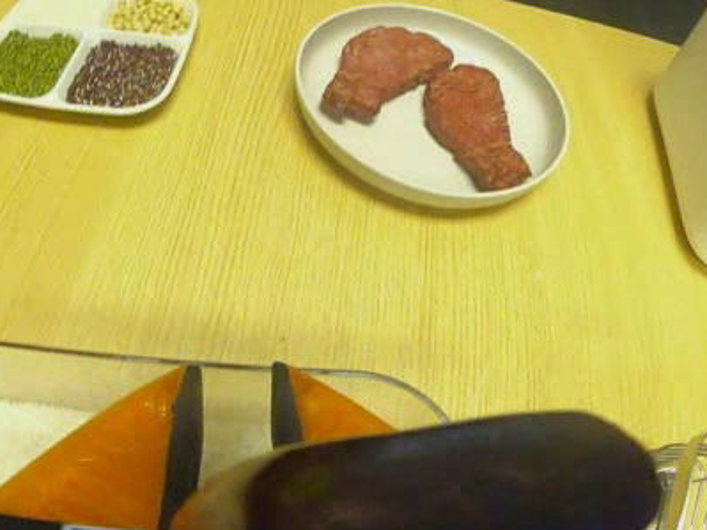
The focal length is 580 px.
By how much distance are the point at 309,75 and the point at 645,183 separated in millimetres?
280

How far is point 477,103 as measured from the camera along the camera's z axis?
387mm

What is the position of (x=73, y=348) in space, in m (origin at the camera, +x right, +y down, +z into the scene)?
(-0.139, 0.055, 0.266)

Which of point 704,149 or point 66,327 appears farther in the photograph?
point 704,149

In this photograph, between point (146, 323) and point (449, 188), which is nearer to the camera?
point (146, 323)

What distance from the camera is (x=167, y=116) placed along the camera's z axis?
0.35 metres

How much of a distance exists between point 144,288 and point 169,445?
0.622 ft

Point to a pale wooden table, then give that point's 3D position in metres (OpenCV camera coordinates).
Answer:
(234, 234), at (-0.067, -0.019, 0.319)

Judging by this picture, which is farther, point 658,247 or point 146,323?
point 658,247

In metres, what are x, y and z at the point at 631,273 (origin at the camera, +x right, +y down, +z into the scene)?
(0.189, 0.017, 0.356)

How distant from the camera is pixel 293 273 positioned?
314mm

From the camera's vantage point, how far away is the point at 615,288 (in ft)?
1.14

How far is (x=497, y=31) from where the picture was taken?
0.48 meters

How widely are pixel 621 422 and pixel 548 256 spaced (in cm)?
13.0

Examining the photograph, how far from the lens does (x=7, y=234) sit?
287 millimetres

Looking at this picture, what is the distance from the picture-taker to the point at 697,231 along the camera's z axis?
0.36m

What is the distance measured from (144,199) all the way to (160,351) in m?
0.11

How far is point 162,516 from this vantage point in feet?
0.30
